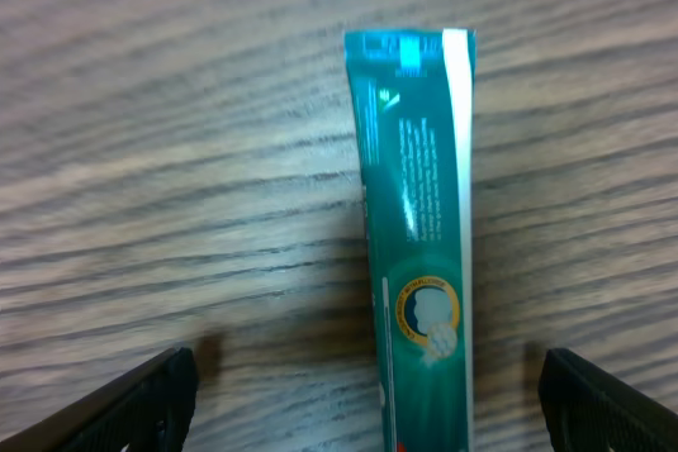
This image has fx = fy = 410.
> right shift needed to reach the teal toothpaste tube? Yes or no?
yes
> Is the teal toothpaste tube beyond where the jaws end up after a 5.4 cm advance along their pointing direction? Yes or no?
no
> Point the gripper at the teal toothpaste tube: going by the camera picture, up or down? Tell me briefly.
Head up to aim at the teal toothpaste tube.
